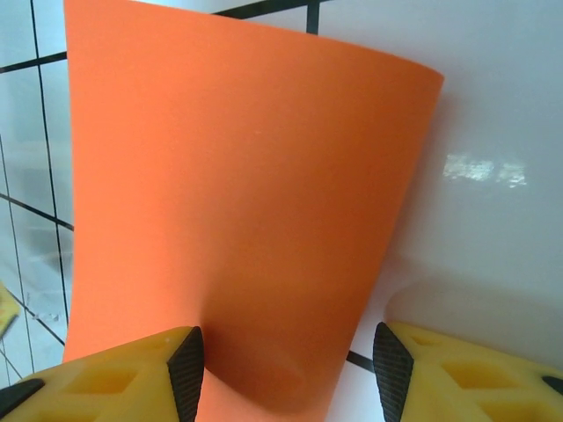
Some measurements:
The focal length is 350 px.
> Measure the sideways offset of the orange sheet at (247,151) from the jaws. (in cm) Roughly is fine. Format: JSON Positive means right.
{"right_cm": -1}
